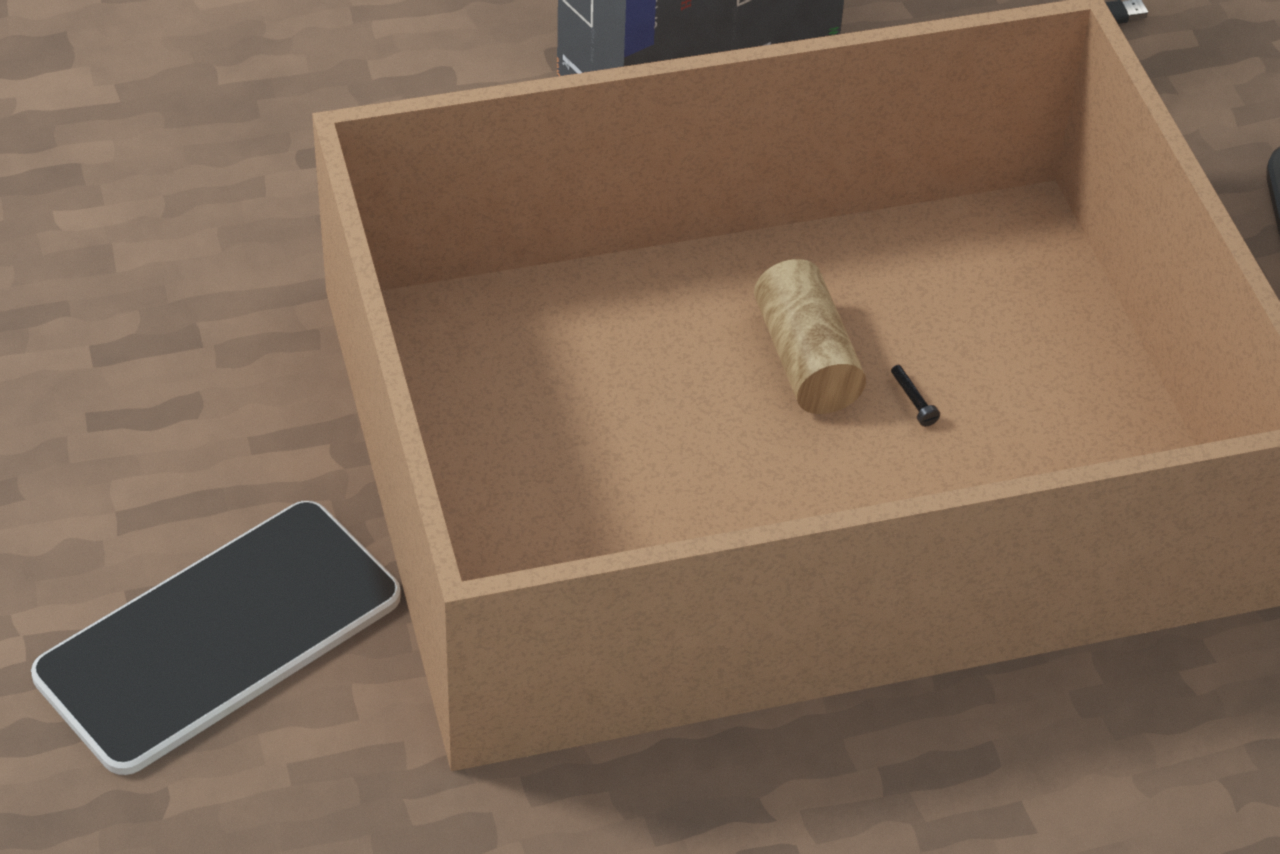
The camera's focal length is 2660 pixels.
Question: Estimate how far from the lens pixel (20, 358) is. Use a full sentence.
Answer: Seen from the camera, pixel (20, 358) lies at a depth of 1.31m.

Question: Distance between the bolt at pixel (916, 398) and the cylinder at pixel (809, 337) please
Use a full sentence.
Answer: Going straight from the bolt at pixel (916, 398) to the cylinder at pixel (809, 337) covers 0.06m.

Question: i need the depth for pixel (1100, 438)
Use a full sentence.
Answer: Measured from the camera, pixel (1100, 438) is 1.29m away.

